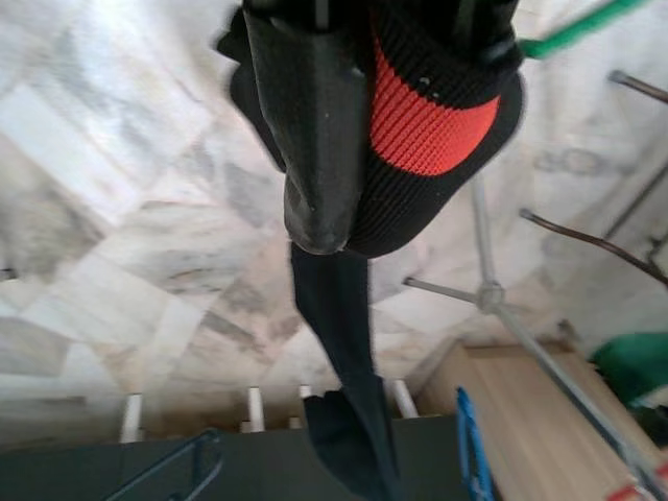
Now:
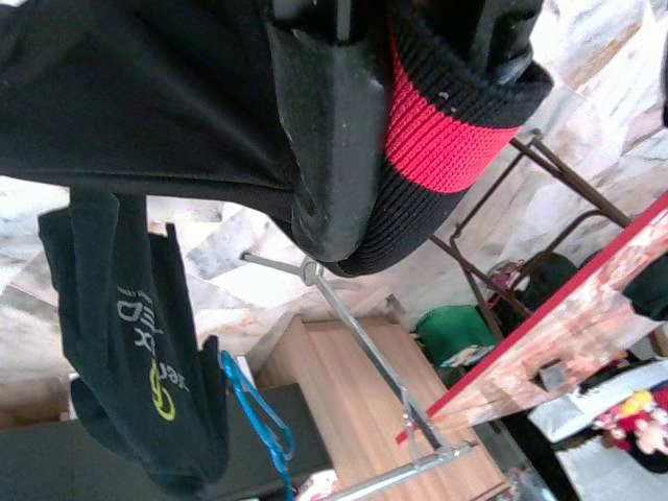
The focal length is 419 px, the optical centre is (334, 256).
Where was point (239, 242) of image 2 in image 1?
[403, 267]
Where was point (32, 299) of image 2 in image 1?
[224, 321]
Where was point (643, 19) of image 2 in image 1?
out of view
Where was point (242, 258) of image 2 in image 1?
[405, 283]
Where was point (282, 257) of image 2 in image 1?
[448, 282]
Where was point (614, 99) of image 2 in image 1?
out of view
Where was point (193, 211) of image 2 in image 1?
hidden
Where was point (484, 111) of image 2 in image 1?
on the gripper
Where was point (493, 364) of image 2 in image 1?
out of view
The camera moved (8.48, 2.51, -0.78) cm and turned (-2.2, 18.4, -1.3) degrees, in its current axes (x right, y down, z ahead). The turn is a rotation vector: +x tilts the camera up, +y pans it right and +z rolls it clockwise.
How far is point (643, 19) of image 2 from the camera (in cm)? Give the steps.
Same point in image 1: out of view, so can't triangulate
Depth ≈ 133.8 cm
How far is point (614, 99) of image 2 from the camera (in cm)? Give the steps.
Same point in image 1: out of view, so can't triangulate
Depth ≈ 156.8 cm
